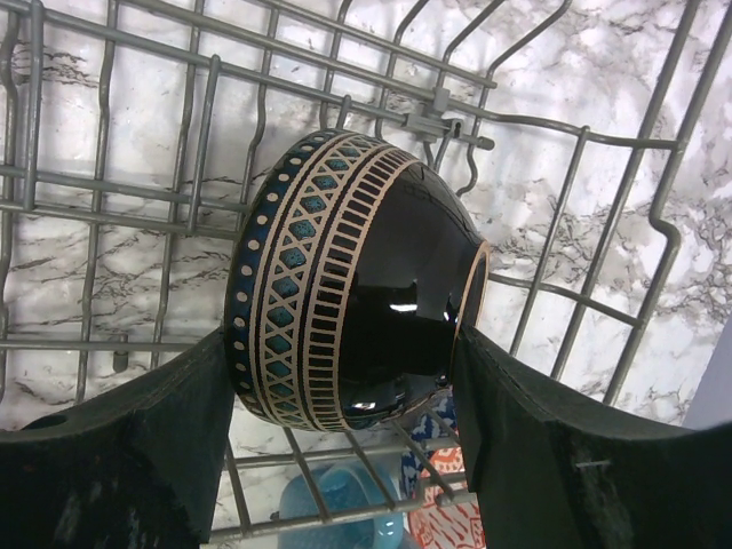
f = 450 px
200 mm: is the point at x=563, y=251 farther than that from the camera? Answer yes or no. Yes
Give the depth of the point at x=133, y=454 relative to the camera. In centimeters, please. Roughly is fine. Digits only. 8
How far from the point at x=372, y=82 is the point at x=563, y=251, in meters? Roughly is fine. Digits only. 0.18
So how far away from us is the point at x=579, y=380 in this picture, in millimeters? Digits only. 377
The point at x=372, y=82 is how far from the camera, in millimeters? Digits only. 216
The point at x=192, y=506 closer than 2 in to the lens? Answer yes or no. No
